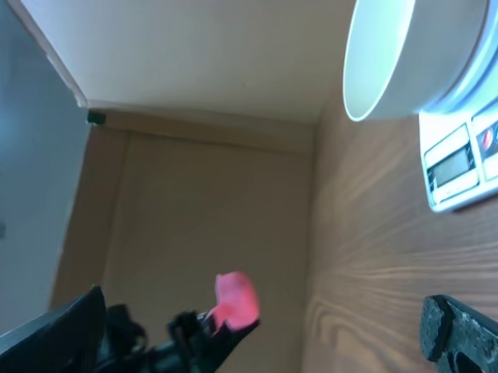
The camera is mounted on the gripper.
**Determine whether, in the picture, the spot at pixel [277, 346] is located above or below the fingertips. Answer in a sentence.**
In the picture, the spot at pixel [277, 346] is below the fingertips.

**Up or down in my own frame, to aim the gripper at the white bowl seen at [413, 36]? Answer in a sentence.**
Go up.

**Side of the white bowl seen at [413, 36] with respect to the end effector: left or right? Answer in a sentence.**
For the white bowl, it's right.

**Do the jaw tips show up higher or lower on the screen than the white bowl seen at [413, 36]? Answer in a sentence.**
In the image, the jaw tips appear lower than the white bowl seen at [413, 36].

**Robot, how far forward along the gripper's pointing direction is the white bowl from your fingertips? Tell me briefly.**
Something like 17.7 cm.

